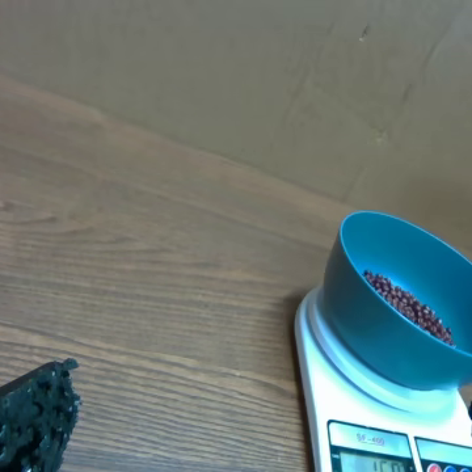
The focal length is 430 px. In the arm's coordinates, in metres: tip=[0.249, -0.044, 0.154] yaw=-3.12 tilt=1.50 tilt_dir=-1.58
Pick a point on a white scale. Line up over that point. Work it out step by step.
White scale: pixel (386, 428)
Going straight down, the gripper lands: below the picture
Gap right in the picture: about 0.153 m
Gap up in the picture: about 0.127 m
Picture right, in the arm's axes = (cos(yaw), sin(yaw)) = (cos(-3.12), sin(-3.12)) = (-1.000, -0.022)
Picture up, in the arm's axes = (-sin(yaw), cos(yaw)) = (0.022, -1.000)
Move = gap right * picture right + gap up * picture up = 0.153 * (-1.000, -0.022) + 0.127 * (0.022, -1.000) = (-0.150, -0.130) m
Target = tip + move = (0.249, -0.044) + (-0.150, -0.130) = (0.099, -0.174) m
Length of the move = sqrt((-0.150)^2 + (-0.130)^2) = 0.198 m
Already lined up (within 0.02 m)? 0.198 >= 0.02, so no
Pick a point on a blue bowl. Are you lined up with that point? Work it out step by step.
Blue bowl: pixel (383, 247)
Going straight down, the gripper lands: below the picture
Gap right in the picture: about 0.150 m
Gap up in the picture: about 0.289 m
Picture right, in the arm's axes = (cos(yaw), sin(yaw)) = (cos(-3.12), sin(-3.12)) = (-1.000, -0.022)
Picture up, in the arm's axes = (-sin(yaw), cos(yaw)) = (0.022, -1.000)
Move = gap right * picture right + gap up * picture up = 0.150 * (-1.000, -0.022) + 0.289 * (0.022, -1.000) = (-0.144, -0.292) m
Target = tip + move = (0.249, -0.044) + (-0.144, -0.292) = (0.105, -0.336) m
Length of the move = sqrt((-0.144)^2 + (-0.292)^2) = 0.326 m
Lined up (within 0.02 m)? 0.326 >= 0.02, so no
